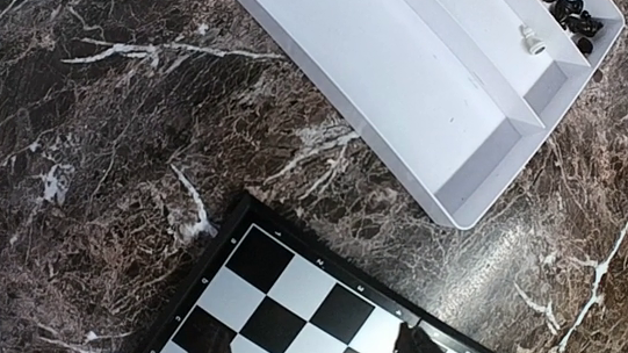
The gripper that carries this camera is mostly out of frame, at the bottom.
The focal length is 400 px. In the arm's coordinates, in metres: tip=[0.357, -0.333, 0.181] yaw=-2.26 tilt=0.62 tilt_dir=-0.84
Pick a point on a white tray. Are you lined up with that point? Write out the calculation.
White tray: at (419, 55)
Where the gripper would land if lowered vertically: (287, 271)
Gap right in the image ≈ 0.100 m
Gap up in the image ≈ 0.148 m
Image right, in the arm's axes = (cos(yaw), sin(yaw)) = (cos(-2.26), sin(-2.26)) = (-0.636, -0.772)
Image up, in the arm's axes = (-sin(yaw), cos(yaw)) = (0.772, -0.636)
Move = gap right × image right + gap up × image up = 0.100 × (-0.636, -0.772) + 0.148 × (0.772, -0.636) = (0.051, -0.171) m
Target = tip + move = (0.357, -0.333) + (0.051, -0.171) = (0.408, -0.504) m
Distance to move = √(0.051² + (-0.171)²) = 0.178 m
Lined up (within 0.02 m)? 0.178 ≥ 0.02, so no
